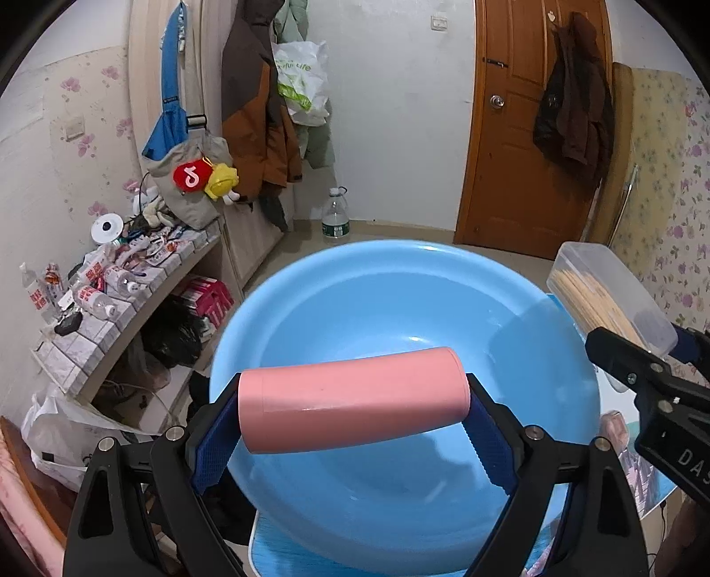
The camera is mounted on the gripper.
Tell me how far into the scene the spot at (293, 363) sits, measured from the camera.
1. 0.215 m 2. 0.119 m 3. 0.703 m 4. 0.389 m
1
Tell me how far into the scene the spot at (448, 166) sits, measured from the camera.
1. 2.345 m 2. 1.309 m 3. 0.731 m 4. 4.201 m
2
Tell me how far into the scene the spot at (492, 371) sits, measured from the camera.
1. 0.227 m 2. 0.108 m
1
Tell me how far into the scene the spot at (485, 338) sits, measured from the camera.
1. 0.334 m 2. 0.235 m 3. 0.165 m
2
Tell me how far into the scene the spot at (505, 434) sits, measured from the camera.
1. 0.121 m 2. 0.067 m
2
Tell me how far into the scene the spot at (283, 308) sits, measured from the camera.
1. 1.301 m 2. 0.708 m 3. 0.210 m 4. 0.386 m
3
